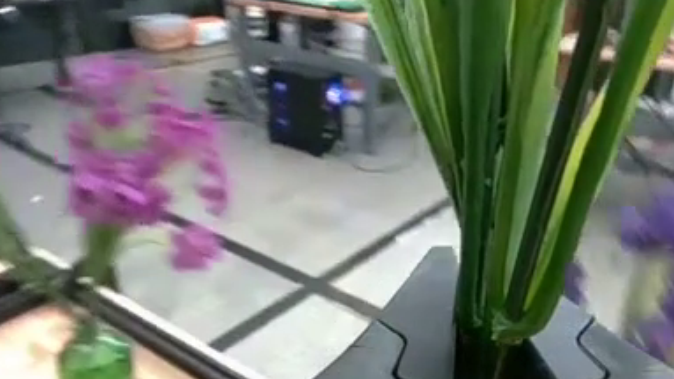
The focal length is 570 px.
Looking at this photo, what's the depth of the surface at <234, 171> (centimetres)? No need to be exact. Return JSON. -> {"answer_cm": 331}
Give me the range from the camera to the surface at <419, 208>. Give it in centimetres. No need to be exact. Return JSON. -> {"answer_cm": 283}
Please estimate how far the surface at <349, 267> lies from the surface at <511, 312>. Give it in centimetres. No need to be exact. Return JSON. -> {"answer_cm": 232}
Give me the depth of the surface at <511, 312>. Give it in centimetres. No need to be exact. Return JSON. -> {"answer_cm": 7}
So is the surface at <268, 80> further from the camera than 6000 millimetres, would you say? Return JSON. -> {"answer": false}
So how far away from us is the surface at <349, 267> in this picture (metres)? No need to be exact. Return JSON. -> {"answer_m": 2.37}
